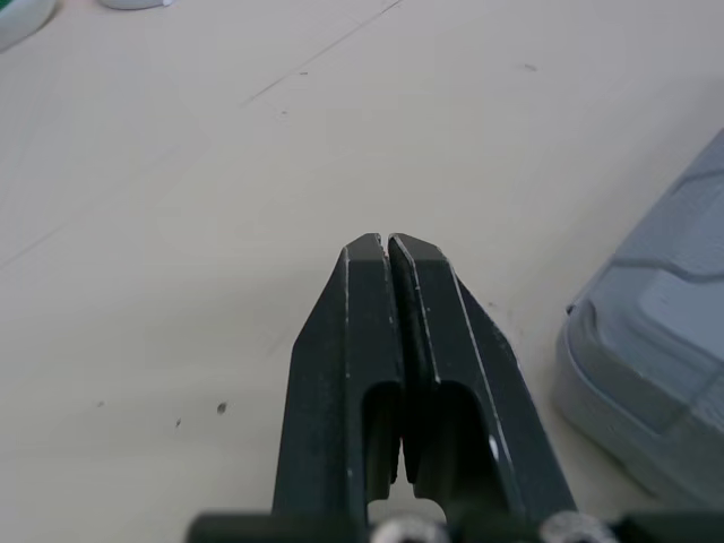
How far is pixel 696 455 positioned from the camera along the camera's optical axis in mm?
83

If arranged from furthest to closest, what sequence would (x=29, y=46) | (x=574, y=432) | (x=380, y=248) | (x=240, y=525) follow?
(x=29, y=46)
(x=574, y=432)
(x=380, y=248)
(x=240, y=525)

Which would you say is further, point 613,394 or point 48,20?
point 48,20

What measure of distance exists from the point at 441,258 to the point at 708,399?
55 mm

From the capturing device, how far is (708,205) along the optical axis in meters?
0.112

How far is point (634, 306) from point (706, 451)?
0.029 meters

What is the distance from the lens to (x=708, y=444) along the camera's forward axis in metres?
0.080

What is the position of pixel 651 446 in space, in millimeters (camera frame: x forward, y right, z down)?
(92, 61, 37)

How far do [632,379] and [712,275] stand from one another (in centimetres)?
2.9

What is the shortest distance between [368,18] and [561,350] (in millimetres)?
255

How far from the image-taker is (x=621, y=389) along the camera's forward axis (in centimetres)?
9.3

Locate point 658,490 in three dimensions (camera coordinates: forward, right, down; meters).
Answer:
(0.096, 0.066, 0.049)

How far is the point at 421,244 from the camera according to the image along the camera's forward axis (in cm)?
8.3

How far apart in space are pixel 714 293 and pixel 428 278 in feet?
0.211

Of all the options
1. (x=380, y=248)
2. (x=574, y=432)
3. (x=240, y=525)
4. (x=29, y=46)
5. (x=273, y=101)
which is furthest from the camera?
(x=29, y=46)

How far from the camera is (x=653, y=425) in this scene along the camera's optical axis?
0.293 feet

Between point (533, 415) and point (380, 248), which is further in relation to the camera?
point (380, 248)

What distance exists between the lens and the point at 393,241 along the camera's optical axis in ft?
0.288

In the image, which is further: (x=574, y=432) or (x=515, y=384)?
(x=574, y=432)

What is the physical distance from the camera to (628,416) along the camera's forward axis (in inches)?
3.67

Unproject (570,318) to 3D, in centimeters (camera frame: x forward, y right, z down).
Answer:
(10.8, 5.1, 1.2)

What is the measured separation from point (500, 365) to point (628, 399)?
5.0 cm

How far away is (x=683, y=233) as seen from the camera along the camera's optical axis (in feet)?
0.351
